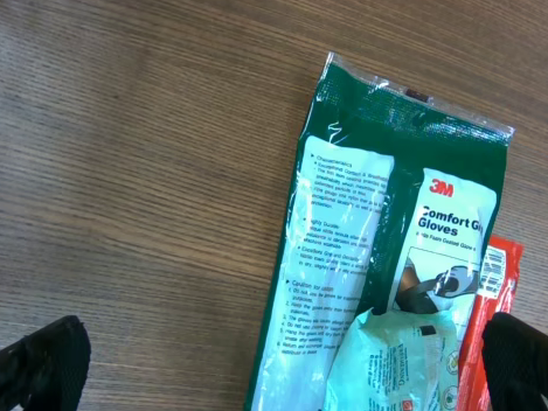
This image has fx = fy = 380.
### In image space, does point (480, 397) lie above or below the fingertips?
In the 2D image, point (480, 397) is below the fingertips.

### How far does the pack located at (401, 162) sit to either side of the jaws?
2.5 in to the right or so.

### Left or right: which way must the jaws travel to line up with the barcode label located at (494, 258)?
Should be right.

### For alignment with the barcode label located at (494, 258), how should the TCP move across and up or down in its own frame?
You'd move 5.1 in to the right and 2.5 in down.

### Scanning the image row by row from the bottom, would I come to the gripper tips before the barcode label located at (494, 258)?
Yes.

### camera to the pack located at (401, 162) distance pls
Maybe 8.4 in.

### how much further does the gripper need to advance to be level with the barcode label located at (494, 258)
Approximately 5.1 in.

